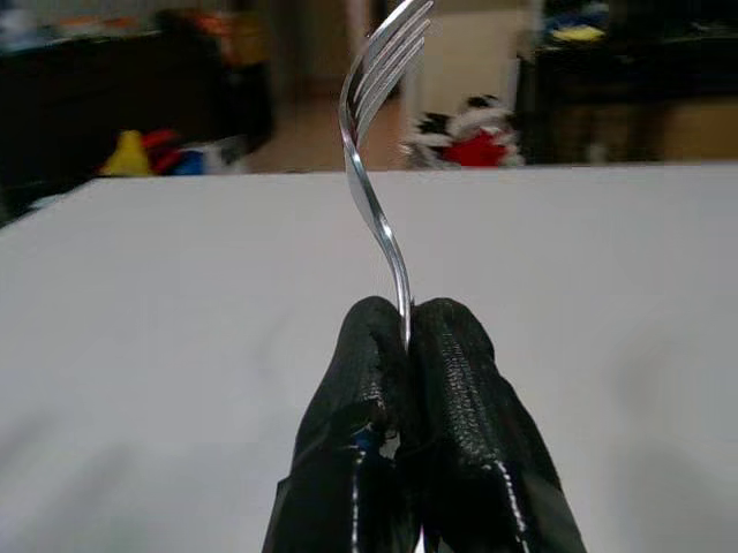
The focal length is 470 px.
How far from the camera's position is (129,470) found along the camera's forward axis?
0.806 ft

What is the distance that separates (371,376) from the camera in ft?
0.224

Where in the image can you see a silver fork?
(359, 181)

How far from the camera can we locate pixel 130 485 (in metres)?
0.238

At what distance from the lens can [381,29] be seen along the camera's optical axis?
106 millimetres

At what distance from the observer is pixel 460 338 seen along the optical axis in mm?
79

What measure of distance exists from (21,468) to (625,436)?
32.1cm

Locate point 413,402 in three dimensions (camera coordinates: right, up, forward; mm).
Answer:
(7, -20, 70)

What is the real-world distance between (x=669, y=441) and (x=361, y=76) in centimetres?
23.4

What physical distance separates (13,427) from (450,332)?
12.39 inches

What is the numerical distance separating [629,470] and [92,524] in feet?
0.840

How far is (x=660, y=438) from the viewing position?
233 millimetres

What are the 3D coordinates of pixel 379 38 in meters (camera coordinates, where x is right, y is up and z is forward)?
(0.002, 0.053, 0.106)

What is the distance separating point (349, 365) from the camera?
7.1 cm

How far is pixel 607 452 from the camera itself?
0.229 m
